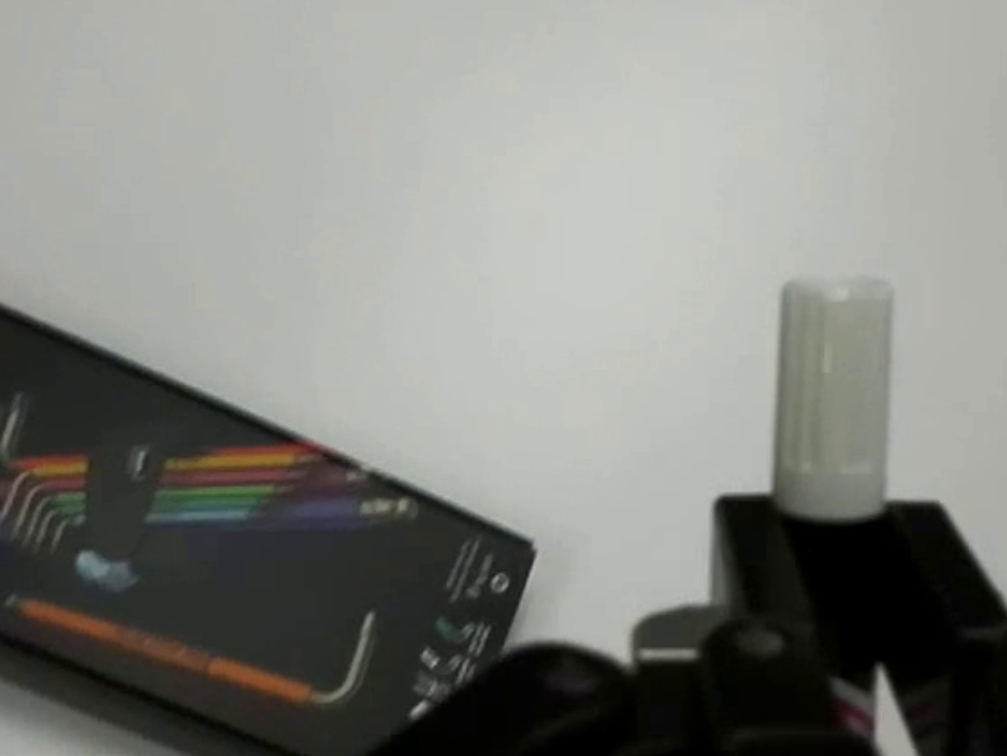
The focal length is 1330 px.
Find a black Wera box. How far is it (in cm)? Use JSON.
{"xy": [196, 572], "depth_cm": 39.4}
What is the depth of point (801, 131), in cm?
61.1
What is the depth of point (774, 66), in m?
0.626
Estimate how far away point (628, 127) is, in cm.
57.9
